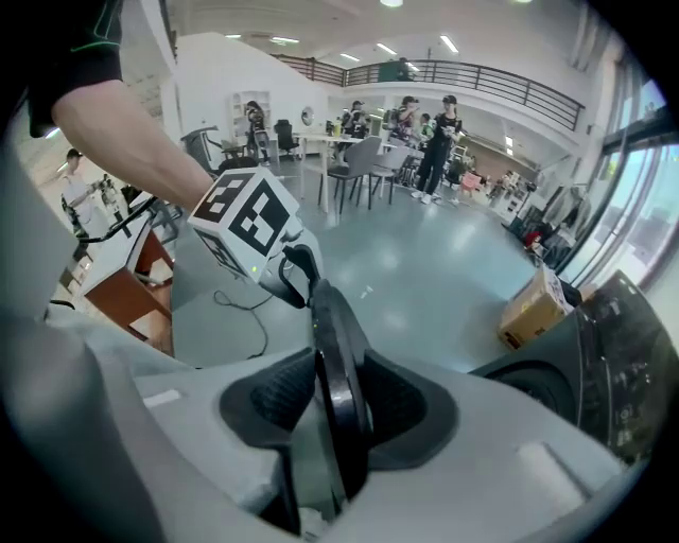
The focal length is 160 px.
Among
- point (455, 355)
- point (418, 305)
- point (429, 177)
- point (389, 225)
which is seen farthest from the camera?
point (429, 177)

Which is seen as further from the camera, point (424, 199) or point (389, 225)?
point (424, 199)

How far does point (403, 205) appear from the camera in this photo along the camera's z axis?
7.203 feet

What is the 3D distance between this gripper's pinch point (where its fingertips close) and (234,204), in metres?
0.148

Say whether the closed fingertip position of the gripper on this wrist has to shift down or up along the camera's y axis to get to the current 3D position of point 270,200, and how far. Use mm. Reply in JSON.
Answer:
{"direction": "up", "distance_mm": 125}

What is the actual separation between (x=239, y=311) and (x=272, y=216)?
0.914m

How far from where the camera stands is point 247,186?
0.132 m

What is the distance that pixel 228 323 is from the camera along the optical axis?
0.782m

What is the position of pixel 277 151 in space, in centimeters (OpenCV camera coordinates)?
(-153.7, -296.4, 328.1)

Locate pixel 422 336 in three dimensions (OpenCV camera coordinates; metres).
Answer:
(0.485, 0.385, 0.839)

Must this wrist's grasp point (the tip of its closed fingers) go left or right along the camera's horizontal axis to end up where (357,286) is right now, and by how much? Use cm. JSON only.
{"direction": "right", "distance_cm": 12.2}

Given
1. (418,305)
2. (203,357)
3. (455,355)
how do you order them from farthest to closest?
(418,305), (455,355), (203,357)

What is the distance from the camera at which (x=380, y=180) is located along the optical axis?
2.185 m

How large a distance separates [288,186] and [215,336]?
2379 millimetres

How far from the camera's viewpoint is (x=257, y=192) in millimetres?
136

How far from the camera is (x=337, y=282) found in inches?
42.13

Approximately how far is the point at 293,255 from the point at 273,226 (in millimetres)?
80

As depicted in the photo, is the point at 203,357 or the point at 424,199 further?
the point at 424,199

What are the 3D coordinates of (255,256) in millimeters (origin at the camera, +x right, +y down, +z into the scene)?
(-87, -15, 154)

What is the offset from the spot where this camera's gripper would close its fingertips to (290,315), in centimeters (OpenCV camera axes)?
(-27.4, 20.0, 76.4)

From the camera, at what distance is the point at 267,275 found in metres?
0.201

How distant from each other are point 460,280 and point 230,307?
1752mm

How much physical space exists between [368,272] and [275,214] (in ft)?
3.435

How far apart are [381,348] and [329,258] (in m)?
0.738

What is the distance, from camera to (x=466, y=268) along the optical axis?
1320 millimetres

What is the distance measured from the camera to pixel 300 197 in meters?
2.020

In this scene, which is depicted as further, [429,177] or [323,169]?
[429,177]
